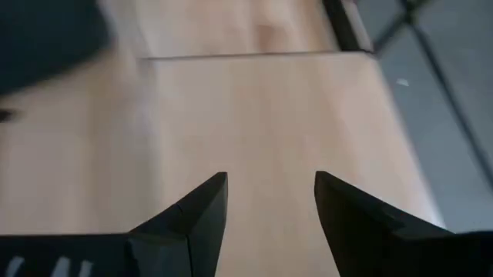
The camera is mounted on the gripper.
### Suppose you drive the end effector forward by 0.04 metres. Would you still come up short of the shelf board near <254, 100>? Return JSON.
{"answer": true}

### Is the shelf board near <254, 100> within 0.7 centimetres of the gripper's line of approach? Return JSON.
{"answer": false}

